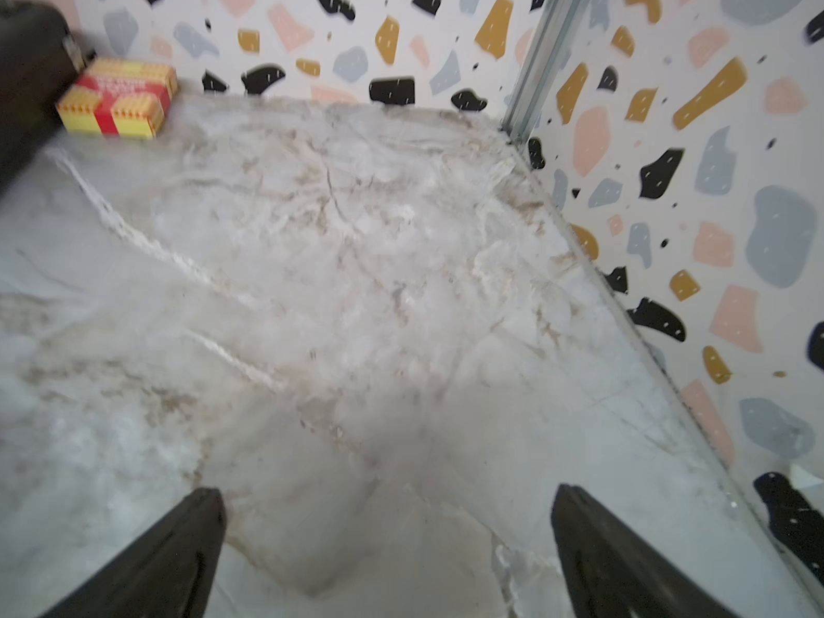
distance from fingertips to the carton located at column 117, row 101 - 36.9cm
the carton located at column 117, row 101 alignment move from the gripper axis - 23.2cm left, then 10.0cm up
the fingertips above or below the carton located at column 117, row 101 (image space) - below
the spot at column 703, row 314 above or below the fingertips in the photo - above
